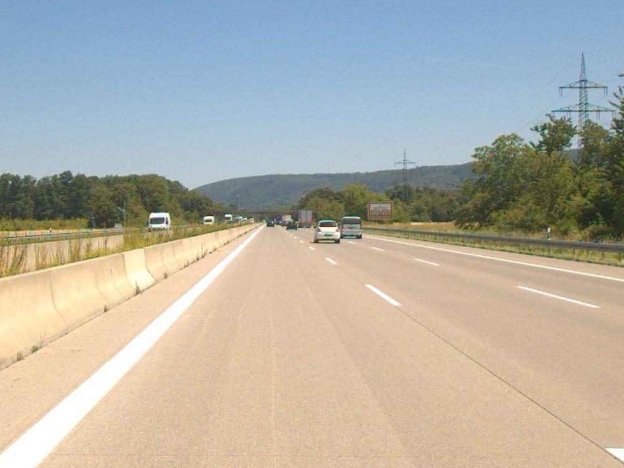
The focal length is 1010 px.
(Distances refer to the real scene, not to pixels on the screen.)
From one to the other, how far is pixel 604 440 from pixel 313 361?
4321 mm

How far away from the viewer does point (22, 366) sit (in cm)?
1046

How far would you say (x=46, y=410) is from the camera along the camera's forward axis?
8064 millimetres

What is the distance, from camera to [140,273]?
2231 centimetres

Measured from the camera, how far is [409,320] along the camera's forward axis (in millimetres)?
15509

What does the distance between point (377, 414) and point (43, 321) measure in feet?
19.4

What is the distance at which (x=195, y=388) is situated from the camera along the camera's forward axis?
9101 mm

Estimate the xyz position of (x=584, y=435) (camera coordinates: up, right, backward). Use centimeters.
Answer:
(-139, 198, -741)

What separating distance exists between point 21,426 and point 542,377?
5.14 meters

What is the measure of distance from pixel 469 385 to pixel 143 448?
12.5ft

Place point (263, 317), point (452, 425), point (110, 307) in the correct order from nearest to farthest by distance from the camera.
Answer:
1. point (452, 425)
2. point (263, 317)
3. point (110, 307)

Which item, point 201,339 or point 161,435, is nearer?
point 161,435

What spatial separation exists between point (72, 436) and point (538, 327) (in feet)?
30.0

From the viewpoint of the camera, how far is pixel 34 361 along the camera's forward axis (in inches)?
426

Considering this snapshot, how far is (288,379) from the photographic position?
32.3 ft

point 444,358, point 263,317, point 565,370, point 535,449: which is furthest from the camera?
point 263,317

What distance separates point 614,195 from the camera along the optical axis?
70357mm

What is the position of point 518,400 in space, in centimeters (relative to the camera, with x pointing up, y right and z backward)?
(-137, 177, -877)

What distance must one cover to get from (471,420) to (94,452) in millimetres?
2942

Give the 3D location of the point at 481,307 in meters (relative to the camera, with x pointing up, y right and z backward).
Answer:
(-1.24, 3.04, -18.21)

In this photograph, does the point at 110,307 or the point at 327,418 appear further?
the point at 110,307

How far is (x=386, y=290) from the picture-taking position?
22.1 meters

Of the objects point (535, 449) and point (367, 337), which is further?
point (367, 337)
